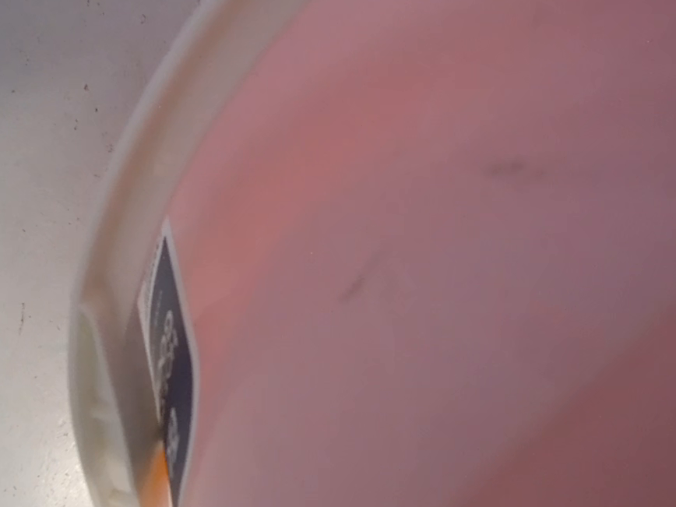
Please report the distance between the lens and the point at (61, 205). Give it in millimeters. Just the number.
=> 212
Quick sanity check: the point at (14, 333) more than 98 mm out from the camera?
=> yes
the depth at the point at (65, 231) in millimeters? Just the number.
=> 214
